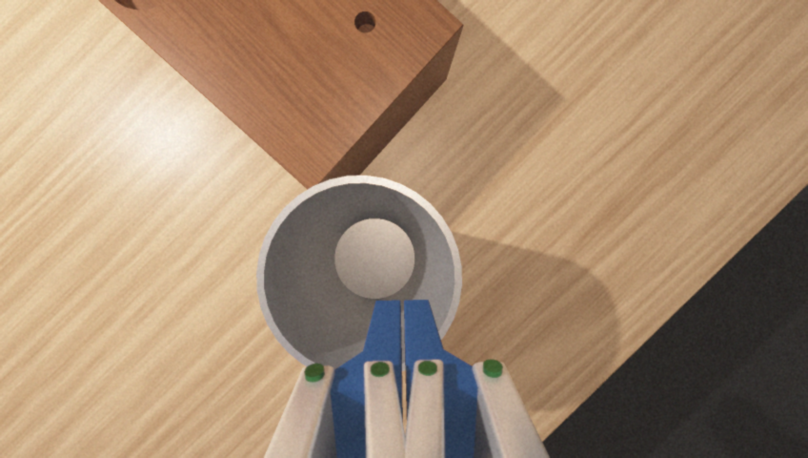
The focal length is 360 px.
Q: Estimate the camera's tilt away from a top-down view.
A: 1 deg
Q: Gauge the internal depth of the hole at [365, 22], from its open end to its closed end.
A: 1 cm
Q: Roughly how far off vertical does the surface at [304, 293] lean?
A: 8 deg
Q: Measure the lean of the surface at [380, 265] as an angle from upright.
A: 90 deg
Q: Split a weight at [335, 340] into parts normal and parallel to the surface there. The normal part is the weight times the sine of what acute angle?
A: 8 deg
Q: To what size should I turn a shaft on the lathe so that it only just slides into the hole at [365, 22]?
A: 1 cm
